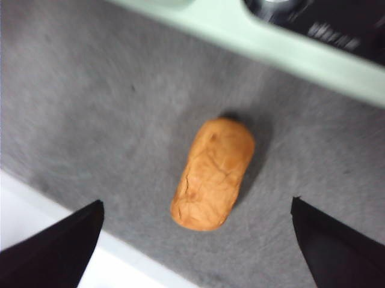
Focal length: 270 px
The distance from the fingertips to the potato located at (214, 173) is 0.074m.
